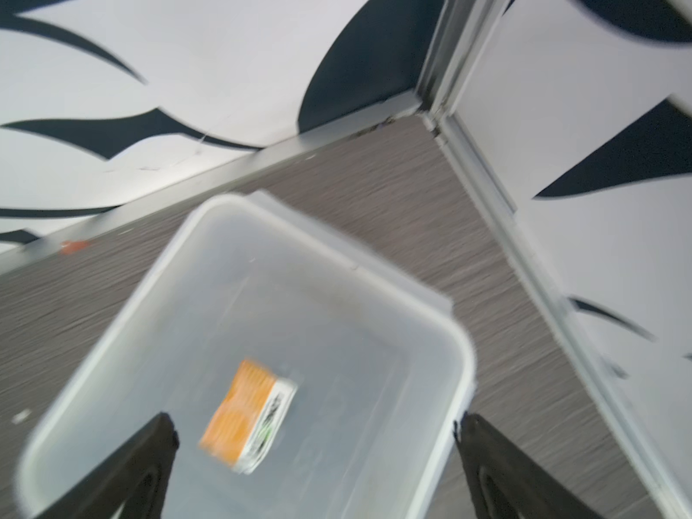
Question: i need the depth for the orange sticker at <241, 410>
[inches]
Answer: About 5.2 in

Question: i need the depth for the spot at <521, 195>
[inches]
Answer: About 11.6 in

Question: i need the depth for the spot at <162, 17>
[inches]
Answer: About 6.4 in

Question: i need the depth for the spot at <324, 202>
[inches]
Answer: About 10.6 in

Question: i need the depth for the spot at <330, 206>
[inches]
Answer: About 10.6 in

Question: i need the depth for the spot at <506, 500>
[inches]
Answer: About 3.0 in

